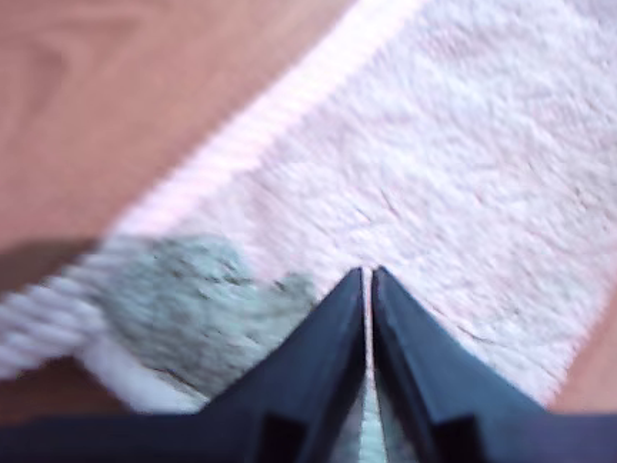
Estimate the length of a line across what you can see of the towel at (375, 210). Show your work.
True span ≈ 14.1 cm
Edges: (271, 89), (538, 399)
Apparent span = √((538 − 271)² + (399 − 89)²) = 409 px
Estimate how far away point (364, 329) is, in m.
0.12
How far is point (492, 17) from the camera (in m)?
0.28
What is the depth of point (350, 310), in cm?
10.9
